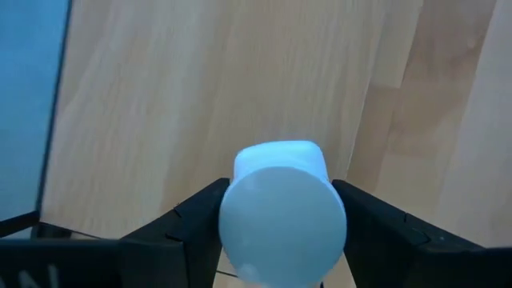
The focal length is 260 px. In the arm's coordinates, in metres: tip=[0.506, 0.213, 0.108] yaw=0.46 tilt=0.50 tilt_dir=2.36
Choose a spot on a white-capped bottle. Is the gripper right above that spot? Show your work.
White-capped bottle: at (282, 210)
Spot straight below the gripper: (281, 191)
Offset right in the picture: about 0.003 m
Offset up in the picture: about -0.004 m
Picture right, in the arm's axes = (cos(yaw), sin(yaw)) = (cos(0.46), sin(0.46)) = (0.896, 0.444)
Picture up, in the arm's axes = (-sin(yaw), cos(yaw)) = (-0.444, 0.896)
Move = offset right * picture right + offset up * picture up = 0.003 * (0.896, 0.444) + (-0.004) * (-0.444, 0.896) = (0.004, -0.002) m
New position = tip + move = (0.506, 0.213) + (0.004, -0.002) = (0.510, 0.211) m
Distance to move = sqrt(0.004^2 + (-0.002)^2) = 0.004 m
Lined up (within 0.02 m)? 0.004 < 0.02, so yes
